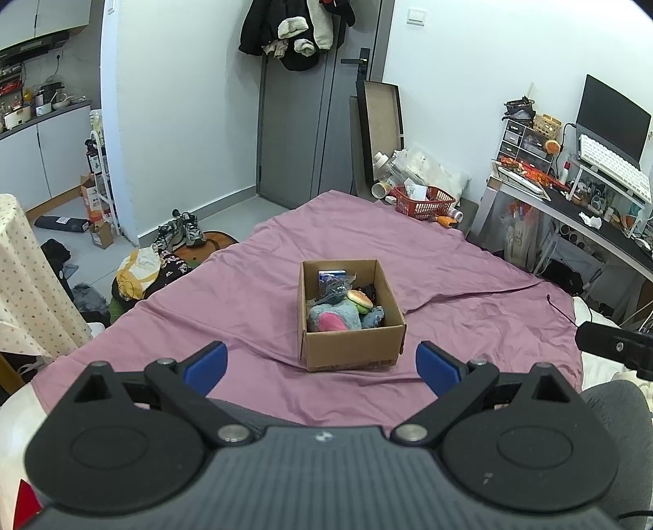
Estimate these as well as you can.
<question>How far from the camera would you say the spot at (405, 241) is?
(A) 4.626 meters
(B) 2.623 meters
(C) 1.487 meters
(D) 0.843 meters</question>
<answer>D</answer>
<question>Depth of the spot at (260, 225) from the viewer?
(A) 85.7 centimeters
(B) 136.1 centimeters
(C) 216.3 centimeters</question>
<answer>A</answer>
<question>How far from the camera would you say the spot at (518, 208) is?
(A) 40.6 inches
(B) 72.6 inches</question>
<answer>A</answer>
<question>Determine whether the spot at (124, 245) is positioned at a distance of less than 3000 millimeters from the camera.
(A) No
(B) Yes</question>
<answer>B</answer>
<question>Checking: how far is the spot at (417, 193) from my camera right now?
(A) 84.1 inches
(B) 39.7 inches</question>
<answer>B</answer>
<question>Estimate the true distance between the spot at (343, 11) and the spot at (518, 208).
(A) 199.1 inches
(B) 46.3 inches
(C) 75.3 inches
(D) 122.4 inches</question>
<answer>B</answer>
